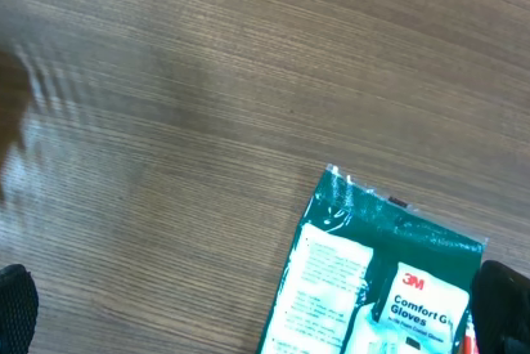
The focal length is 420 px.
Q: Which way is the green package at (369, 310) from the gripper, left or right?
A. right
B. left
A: A. right
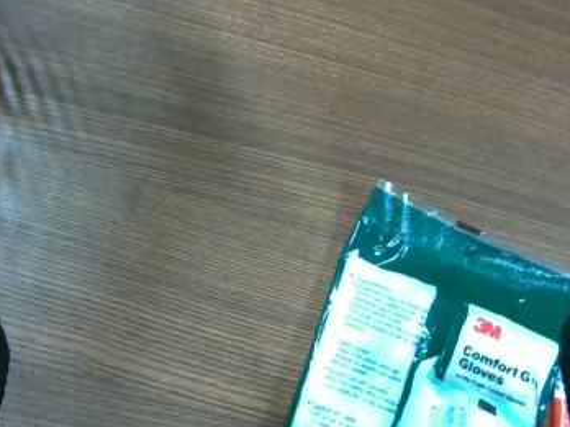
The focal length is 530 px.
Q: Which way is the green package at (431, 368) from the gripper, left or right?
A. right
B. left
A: A. right
